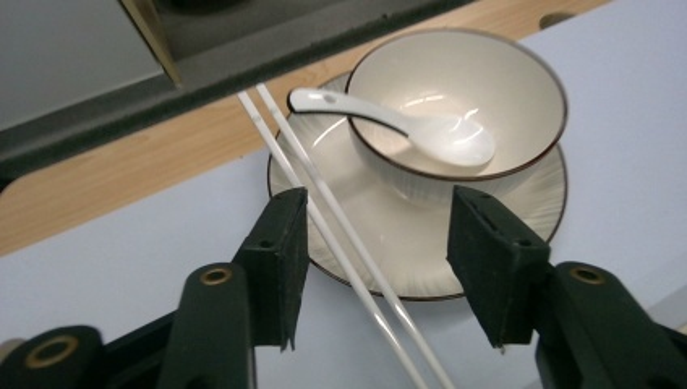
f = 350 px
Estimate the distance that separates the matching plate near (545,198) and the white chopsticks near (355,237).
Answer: 112 millimeters
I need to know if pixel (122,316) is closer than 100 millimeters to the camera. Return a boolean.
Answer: false
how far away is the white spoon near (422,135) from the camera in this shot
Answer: 209 millimeters
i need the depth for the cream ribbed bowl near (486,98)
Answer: 220 millimeters
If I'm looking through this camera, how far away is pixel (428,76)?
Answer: 224 millimeters
